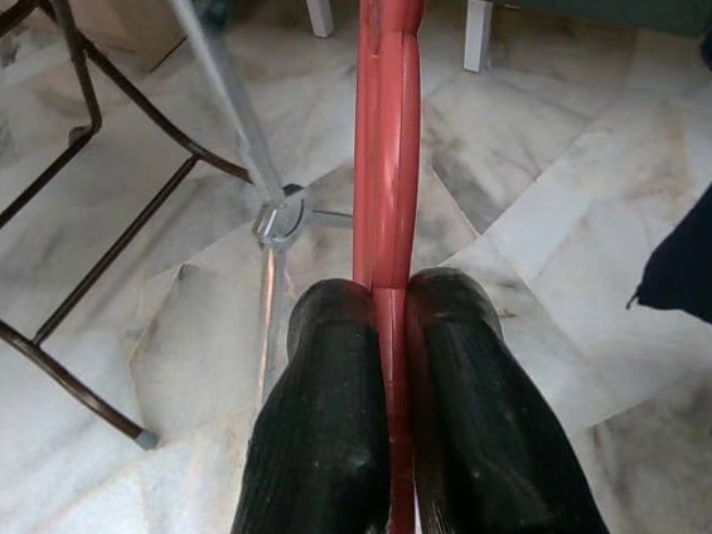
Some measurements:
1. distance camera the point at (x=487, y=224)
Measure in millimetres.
889 mm
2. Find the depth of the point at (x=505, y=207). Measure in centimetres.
90.2 cm
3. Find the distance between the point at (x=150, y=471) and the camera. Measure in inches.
29.2 in
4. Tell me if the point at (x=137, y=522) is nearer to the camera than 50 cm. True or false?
false
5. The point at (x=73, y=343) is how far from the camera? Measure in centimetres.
87.4 cm
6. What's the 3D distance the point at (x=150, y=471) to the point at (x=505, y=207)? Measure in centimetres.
71.5 cm
